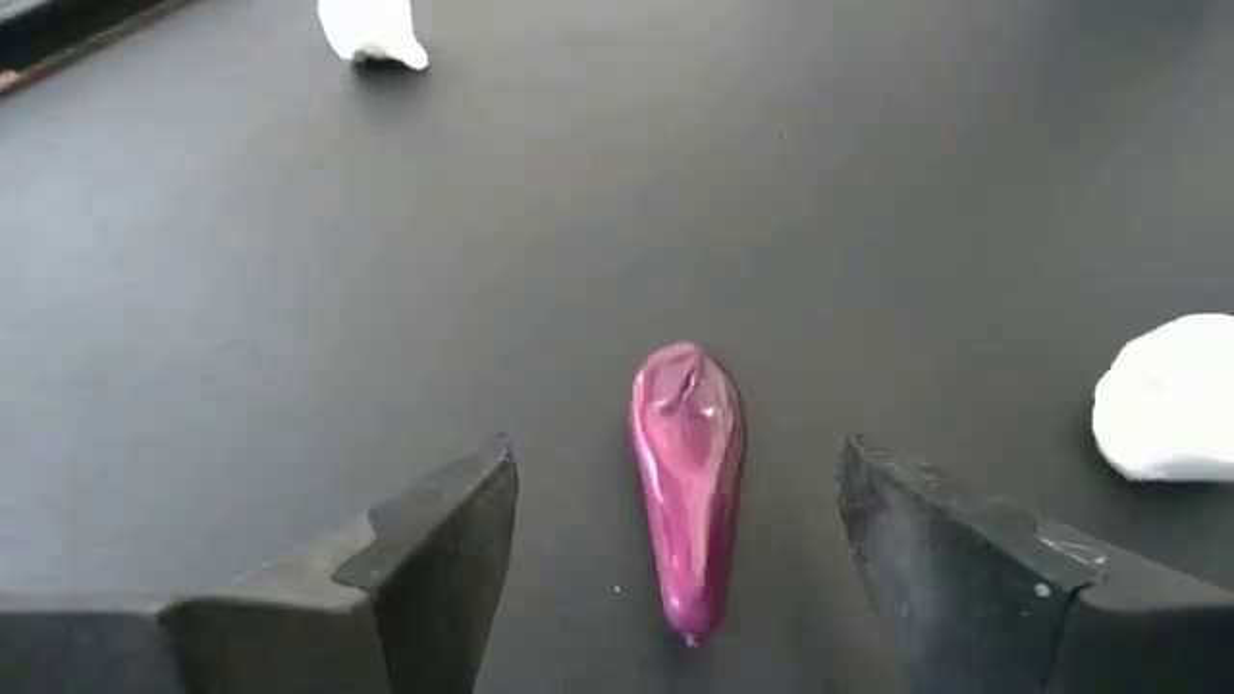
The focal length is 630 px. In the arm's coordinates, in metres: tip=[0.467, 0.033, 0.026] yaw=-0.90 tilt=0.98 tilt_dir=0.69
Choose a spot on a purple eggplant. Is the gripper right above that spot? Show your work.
Purple eggplant: at (687, 480)
Going straight down, the gripper lands at: (678, 477)
Gap right in the image ≈ 0.002 m
Gap up in the image ≈ 0.000 m
Image right, in the arm's axes = (cos(yaw), sin(yaw)) = (cos(-0.90), sin(-0.90)) = (0.622, -0.783)
Image up, in the arm's axes = (-sin(yaw), cos(yaw)) = (0.783, 0.622)
Move = gap right × image right + gap up × image up = 0.002 × (0.622, -0.783) + 0.000 × (0.783, 0.622) = (0.001, -0.002) m
Target = tip + move = (0.467, 0.033) + (0.001, -0.002) = (0.468, 0.031) m
Distance to move = √(0.001² + (-0.002)²) = 0.002 m
Lined up (within 0.02 m)? 0.002 < 0.02, so yes
